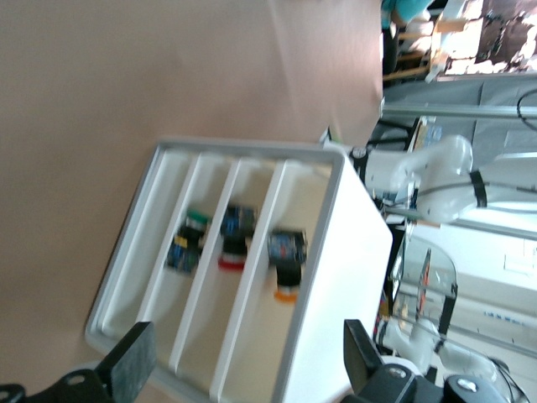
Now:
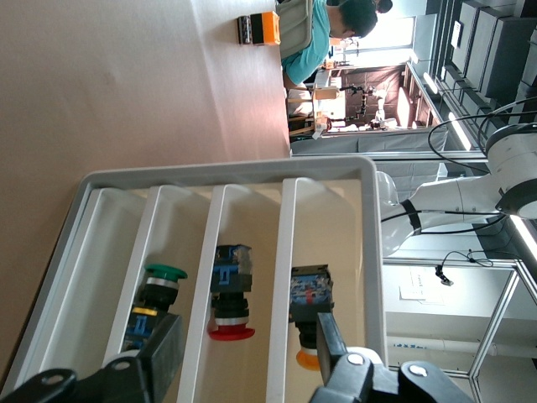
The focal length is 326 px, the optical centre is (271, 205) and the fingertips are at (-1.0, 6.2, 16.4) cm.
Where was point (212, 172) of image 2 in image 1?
[234, 149]
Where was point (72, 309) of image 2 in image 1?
[144, 234]
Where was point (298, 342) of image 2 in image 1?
[276, 282]
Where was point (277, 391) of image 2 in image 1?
[238, 309]
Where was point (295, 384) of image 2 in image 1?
[267, 311]
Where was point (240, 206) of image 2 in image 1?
[257, 175]
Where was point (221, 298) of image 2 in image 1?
[228, 241]
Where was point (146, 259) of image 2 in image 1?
[187, 206]
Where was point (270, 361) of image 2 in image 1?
[239, 289]
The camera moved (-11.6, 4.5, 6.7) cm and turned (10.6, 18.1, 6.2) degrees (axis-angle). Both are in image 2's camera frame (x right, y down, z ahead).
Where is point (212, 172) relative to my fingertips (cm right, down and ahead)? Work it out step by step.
In image 1: (234, 149)
Lens distortion: small
With the camera's turn undone = (234, 149) rotated by (-10.6, -18.1, -6.2) degrees = (120, 218)
Disparity in x = 120 - 212 = -92 px
Pixels from centre = 120 - 271 = -151 px
Depth = (focal length * move right - pixels from centre * move ahead) / disparity = (326 * (-11.6) - (-151) * 6.7) / (-92) = (-3781.6 - (-1011.7)) / (-92) = -2769.9 / (-92) = 30.1 cm
Right of the camera = (x - centre x) * depth / focal length = (212 - 271) * 30.1 / 326 = -5.4 cm
Down from the camera = (y - centre y) * depth / focal length = (172 - 205) * 30.1 / 326 = -3.0 cm
From the fingertips = (right, down, depth) - fingertips = (-5.4, -3.0, 30.1) - (-1.0, 6.2, 16.4) = (-4.4, -9.2, 13.7) cm
Between the fingers? no
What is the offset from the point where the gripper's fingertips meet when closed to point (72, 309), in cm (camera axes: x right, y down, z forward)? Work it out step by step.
In image 1: (144, 234)
Lens distortion: small
With the camera's turn undone = (144, 234) rotated by (-10.6, -18.1, -6.2) degrees = (3, 334)
Disparity in x = 3 - 72 = -69 px
Pixels from centre = 3 - 271 = -268 px
Depth = (focal length * move right - pixels from centre * move ahead) / disparity = (326 * (-11.6) - (-268) * 6.7) / (-69) = (-3781.6 - (-1795.6)) / (-69) = -1986 / (-69) = 28.8 cm
Right of the camera ~ -17.8 cm
Down from the camera ~ 9.3 cm
From the fingertips = (right, down, depth) - fingertips = (-17.8, 9.3, 28.8) - (-1.0, 6.2, 16.4) = (-16.8, 3.1, 12.4) cm
Between the fingers? no
